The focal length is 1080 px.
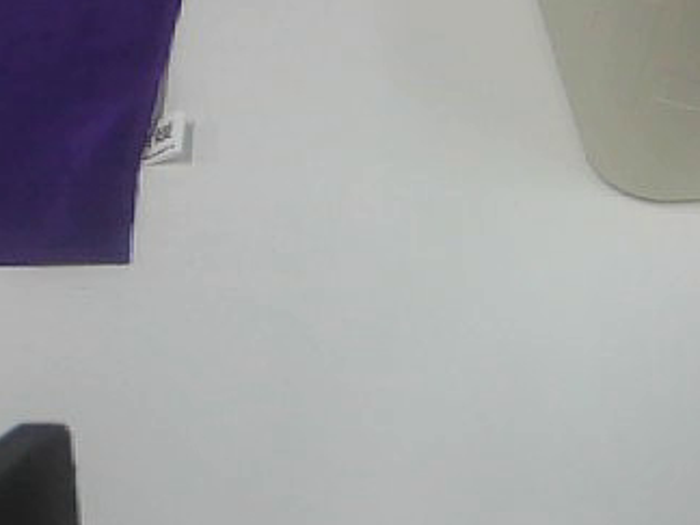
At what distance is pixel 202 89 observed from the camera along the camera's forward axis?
499 millimetres

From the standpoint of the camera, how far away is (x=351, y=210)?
1.507 ft

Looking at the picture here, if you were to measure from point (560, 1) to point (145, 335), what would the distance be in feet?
0.795

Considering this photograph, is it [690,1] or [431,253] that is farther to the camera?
[431,253]

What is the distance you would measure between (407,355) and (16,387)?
14.4 cm

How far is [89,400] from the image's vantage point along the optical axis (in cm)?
40.2

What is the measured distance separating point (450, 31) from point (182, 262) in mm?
187

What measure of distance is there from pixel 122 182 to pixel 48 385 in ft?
0.322

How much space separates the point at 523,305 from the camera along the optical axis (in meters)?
0.433

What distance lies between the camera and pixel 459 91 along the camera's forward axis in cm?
50.4

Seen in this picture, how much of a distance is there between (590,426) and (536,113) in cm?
16.3

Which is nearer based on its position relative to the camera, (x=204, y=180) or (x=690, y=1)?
(x=690, y=1)

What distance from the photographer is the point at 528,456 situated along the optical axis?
0.393 metres

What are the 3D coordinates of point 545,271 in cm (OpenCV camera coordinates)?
(8.1, 0.4, 44.3)

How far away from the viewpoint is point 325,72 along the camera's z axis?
509mm

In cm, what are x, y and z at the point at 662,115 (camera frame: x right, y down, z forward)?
(12.4, -5.8, 42.3)

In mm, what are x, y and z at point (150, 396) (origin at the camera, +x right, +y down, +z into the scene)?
(-73, 49, 403)

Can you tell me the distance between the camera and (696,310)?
43.4 centimetres

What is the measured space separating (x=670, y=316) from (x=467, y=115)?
0.134m

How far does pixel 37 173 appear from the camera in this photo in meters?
0.463
